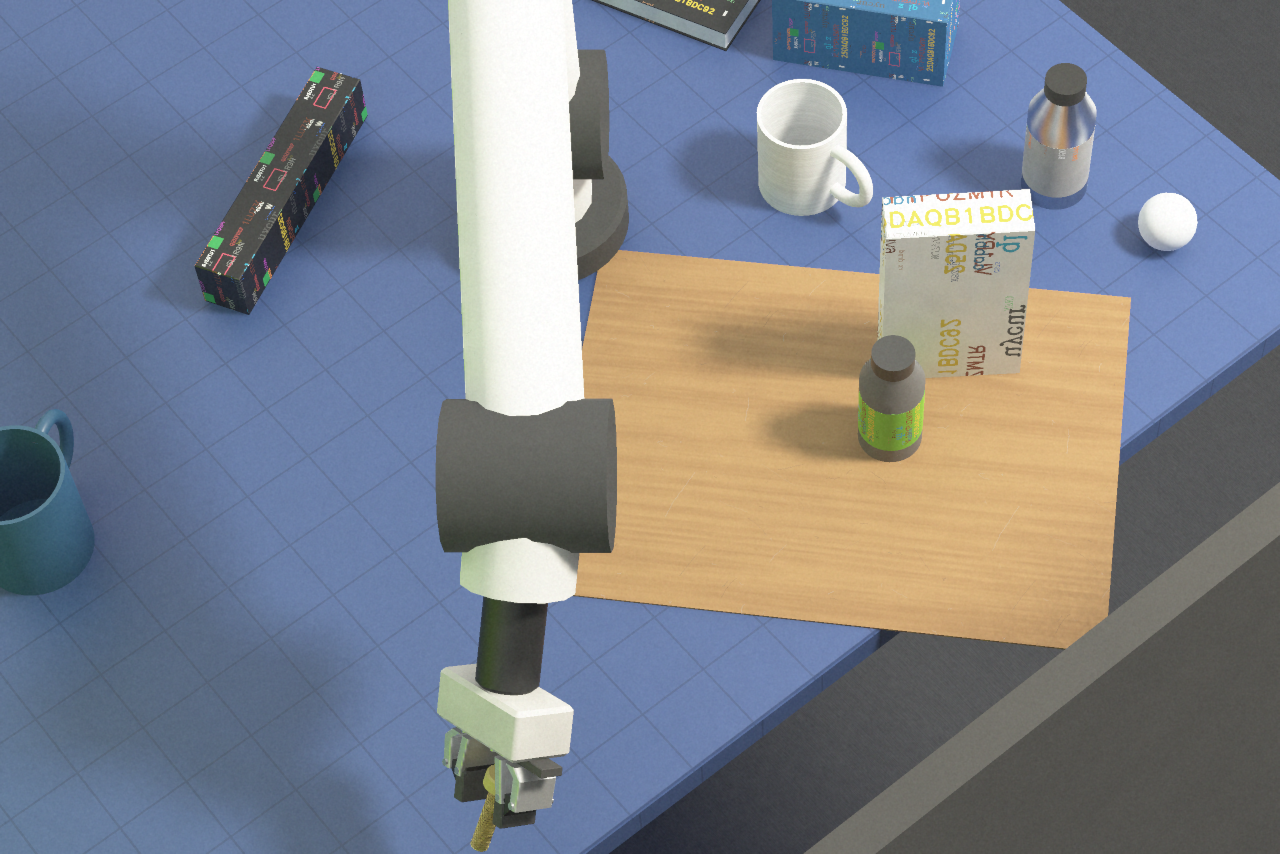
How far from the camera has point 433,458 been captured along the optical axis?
6.635 feet

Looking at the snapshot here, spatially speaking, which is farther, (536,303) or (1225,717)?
(536,303)

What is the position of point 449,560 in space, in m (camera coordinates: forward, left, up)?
(1.975, 0.133, -0.093)

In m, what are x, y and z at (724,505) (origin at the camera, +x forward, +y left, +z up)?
(1.986, -0.059, -0.055)

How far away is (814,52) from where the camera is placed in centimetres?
218.9

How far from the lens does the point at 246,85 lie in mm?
2223

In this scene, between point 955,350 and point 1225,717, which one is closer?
point 1225,717

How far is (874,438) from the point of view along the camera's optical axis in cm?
197.9

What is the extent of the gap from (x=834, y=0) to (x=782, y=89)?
96 millimetres

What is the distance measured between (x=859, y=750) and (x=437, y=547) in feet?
3.394

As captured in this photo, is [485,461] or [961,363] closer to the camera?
[485,461]

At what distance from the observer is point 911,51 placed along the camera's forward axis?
216.0 centimetres

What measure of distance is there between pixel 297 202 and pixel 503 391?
487 mm

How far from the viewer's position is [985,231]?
189.3 cm

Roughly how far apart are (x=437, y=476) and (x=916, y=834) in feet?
1.708

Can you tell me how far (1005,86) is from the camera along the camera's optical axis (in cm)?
218.3

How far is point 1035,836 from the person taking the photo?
1.356m
